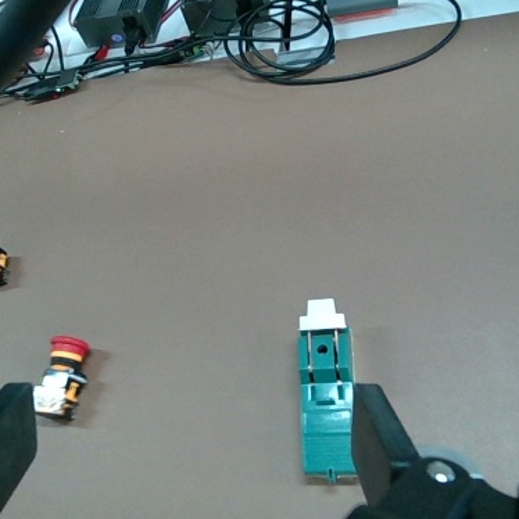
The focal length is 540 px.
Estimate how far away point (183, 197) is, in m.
0.639
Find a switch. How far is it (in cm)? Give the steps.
Location: (325, 412)
Opposite edges: (324, 300), (329, 482)
Apparent size = sqrt((329 - 324)^2 + (482 - 300)^2) = 182 px
Real size: about 14.2 cm
Distance = focal length * real size / apparent size = 540 * 14.2 / 182 = 42.1 cm
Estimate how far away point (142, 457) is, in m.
0.480
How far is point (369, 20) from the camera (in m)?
0.729
